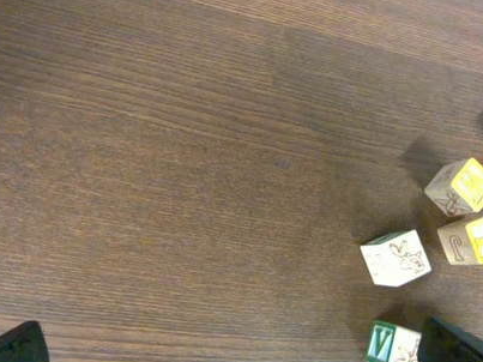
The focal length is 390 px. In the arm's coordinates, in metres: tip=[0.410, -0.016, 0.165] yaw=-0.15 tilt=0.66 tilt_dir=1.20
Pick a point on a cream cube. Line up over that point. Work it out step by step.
Cream cube: at (393, 254)
Going straight down, the gripper lands at: (191, 300)
Gap right in the picture: about 0.133 m
Gap up in the picture: about 0.032 m
Picture right, in the arm's axes = (cos(yaw), sin(yaw)) = (cos(-0.15), sin(-0.15)) = (0.989, -0.149)
Picture up, in the arm's axes = (-sin(yaw), cos(yaw)) = (0.149, 0.989)
Move = gap right * picture right + gap up * picture up = 0.133 * (0.989, -0.149) + 0.032 * (0.149, 0.989) = (0.136, 0.012) m
New position = tip + move = (0.410, -0.016) + (0.136, 0.012) = (0.546, -0.004) m
Length of the move = sqrt(0.136^2 + 0.012^2) = 0.137 m
Lined up already (within 0.02 m)? 0.137 >= 0.02, so no
